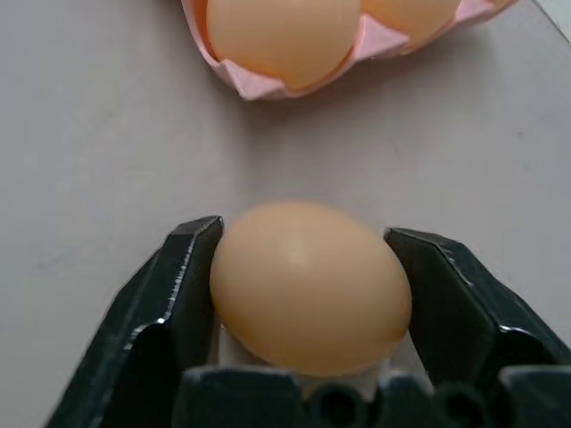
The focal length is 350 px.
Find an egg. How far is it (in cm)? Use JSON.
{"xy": [310, 289], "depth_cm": 7.0}
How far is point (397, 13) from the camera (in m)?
0.10
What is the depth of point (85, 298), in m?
0.09
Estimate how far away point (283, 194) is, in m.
0.11
